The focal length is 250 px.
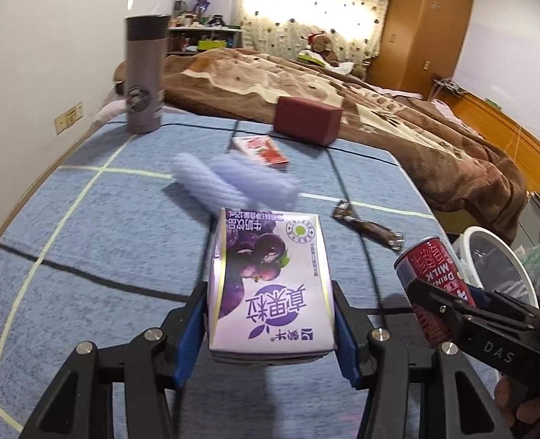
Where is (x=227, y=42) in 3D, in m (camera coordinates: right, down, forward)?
(-0.379, -1.623, 1.822)

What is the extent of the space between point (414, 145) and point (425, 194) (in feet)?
0.532

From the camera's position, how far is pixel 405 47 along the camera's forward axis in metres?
1.506

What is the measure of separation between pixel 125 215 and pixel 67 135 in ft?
4.084

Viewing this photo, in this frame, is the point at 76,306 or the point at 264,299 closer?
the point at 264,299

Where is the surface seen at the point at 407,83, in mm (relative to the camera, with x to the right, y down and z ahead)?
(1183, -1169, 1642)

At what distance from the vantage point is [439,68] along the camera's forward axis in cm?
149.6

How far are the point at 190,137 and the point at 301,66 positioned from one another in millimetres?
1351

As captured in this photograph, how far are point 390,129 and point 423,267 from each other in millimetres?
815

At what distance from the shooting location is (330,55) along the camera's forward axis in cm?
204.2

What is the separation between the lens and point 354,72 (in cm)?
210.2

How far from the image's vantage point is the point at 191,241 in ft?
0.708

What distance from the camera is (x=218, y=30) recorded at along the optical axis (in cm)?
174.0

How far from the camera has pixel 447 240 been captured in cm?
29.3

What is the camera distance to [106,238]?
0.195 meters

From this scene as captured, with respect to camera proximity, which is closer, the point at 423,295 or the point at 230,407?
the point at 230,407

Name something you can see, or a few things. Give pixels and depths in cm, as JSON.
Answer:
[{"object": "purple milk carton", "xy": [269, 283], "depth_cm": 9.7}, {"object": "blue tablecloth", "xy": [89, 251], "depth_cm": 17.9}]

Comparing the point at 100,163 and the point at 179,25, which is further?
the point at 179,25
